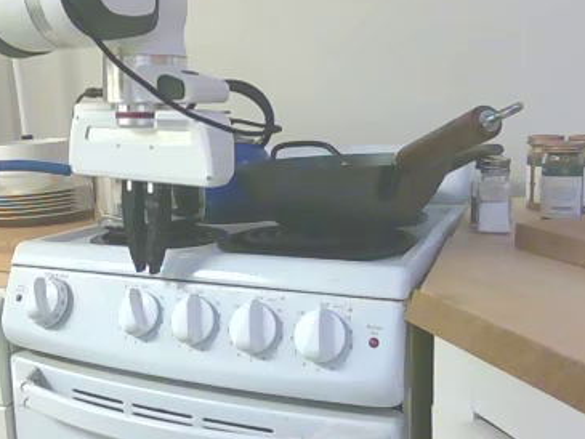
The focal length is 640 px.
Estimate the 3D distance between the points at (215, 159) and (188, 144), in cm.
3.4
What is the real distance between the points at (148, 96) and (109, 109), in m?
0.073
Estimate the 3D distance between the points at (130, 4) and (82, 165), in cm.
20.6
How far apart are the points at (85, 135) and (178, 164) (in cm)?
13.1
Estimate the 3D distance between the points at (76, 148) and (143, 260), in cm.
14.6
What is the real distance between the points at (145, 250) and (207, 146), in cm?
14.2
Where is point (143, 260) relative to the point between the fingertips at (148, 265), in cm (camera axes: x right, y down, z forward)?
-0.4, -0.6, -1.2
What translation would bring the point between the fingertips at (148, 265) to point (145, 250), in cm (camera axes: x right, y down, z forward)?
-0.2, -1.7, -1.5
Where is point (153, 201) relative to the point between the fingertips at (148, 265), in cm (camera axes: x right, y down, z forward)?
0.8, -6.9, -2.8
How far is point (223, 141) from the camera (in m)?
0.605
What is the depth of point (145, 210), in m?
0.659
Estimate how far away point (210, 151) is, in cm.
59.2
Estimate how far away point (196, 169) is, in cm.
60.6
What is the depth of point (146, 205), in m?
0.657
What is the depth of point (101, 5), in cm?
53.3
